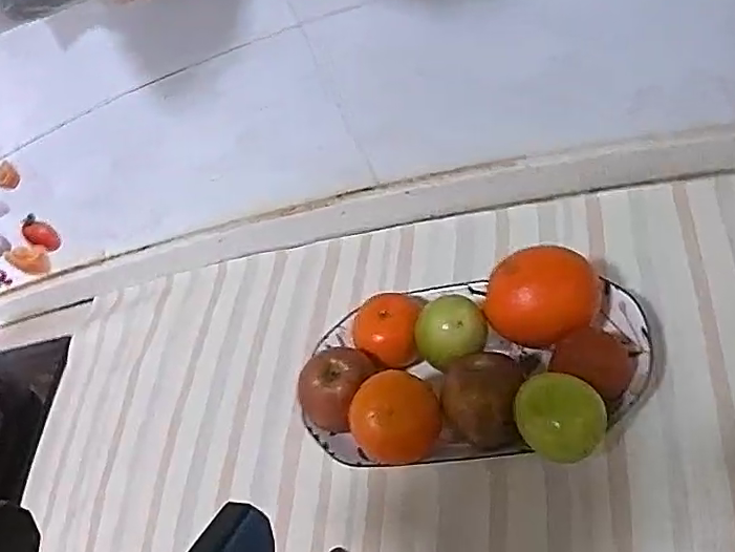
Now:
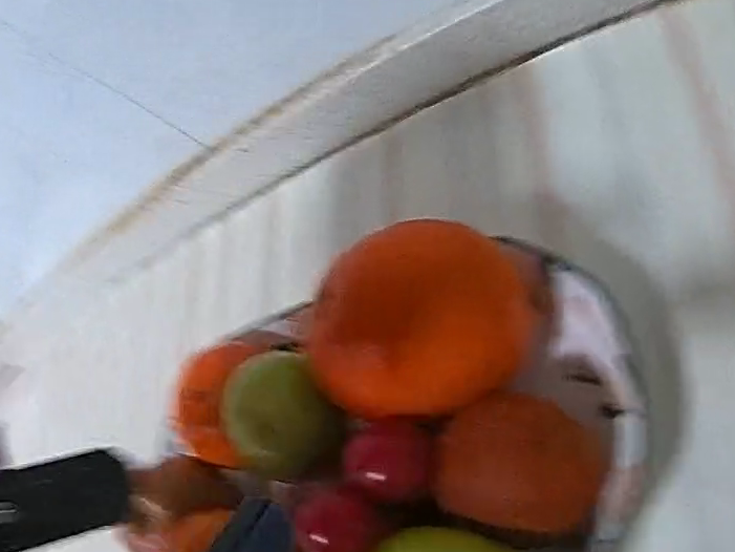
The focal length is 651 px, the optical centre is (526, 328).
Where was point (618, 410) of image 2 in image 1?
[636, 352]
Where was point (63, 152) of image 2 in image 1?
[278, 145]
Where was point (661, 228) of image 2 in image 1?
[659, 285]
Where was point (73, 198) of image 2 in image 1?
[257, 180]
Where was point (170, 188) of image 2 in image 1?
[337, 199]
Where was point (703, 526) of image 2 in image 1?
[669, 415]
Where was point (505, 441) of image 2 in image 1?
[596, 341]
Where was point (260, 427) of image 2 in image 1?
[453, 323]
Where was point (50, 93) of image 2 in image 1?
[302, 104]
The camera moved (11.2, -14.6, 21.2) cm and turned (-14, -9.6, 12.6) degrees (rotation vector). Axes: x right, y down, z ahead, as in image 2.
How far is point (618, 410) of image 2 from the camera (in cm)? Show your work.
Match in image 1: (636, 352)
Lens distortion: small
Corrected for the turn = (636, 352) rotated by (14, 9.6, -12.6) degrees = (741, 150)
Disparity in y = 150 - 410 = -260 px
Pixels from centre = 150 - 328 = -178 px
Depth = (focal length · move down - pixels from centre · move ahead) / disparity = (651 · (-14.6) - (-178) · 21.2) / (-260) = (-9504.6 - (-3773.6)) / (-260) = -5731 / (-260) = 22.0 cm
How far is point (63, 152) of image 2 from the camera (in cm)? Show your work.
Match in image 1: (278, 145)
Lens distortion: too large to triangulate
Estimated depth ≈ 33.0 cm
